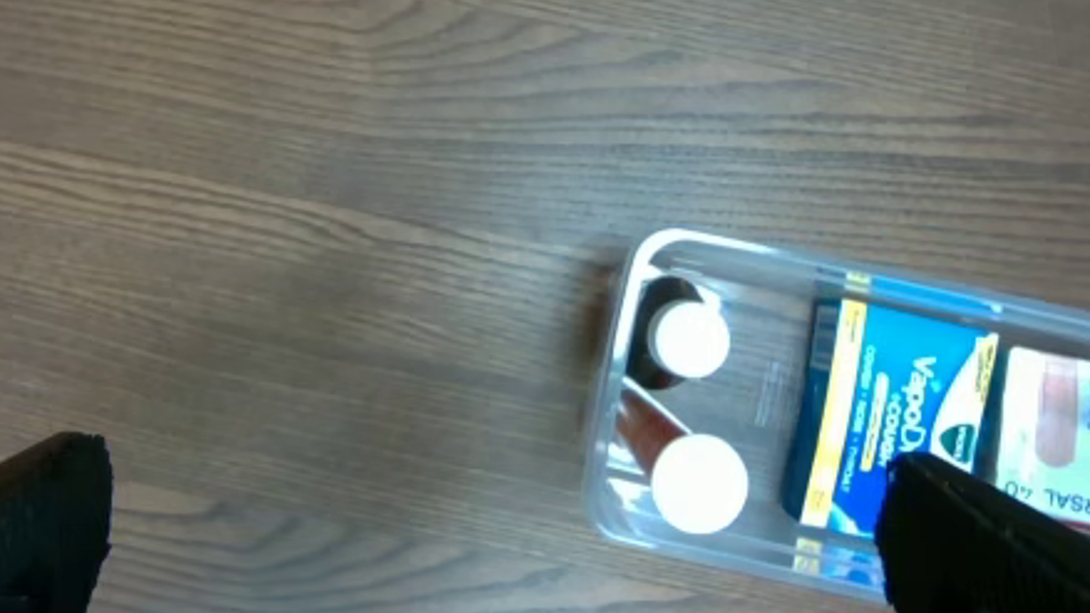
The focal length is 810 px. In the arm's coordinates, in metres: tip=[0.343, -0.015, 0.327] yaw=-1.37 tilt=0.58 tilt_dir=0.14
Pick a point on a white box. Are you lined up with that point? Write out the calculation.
White box: pixel (1086, 430)
Where the gripper would land: (461, 336)
Error right in the picture ≈ 0.303 m
Error up in the picture ≈ -0.039 m
Picture right, in the arm's axes = (cos(yaw), sin(yaw)) = (cos(-1.37), sin(-1.37)) = (0.199, -0.980)
Picture up, in the arm's axes = (-sin(yaw), cos(yaw)) = (0.980, 0.199)
Move = error right × picture right + error up × picture up = 0.303 × (0.199, -0.980) + (-0.039) × (0.980, 0.199) = (0.022, -0.305) m
Target = tip + move = (0.343, -0.015) + (0.022, -0.305) = (0.365, -0.320) m
Length of the move = √(0.022² + (-0.305)²) = 0.306 m
Lined up (within 0.02 m)? 0.306 ≥ 0.02, so no
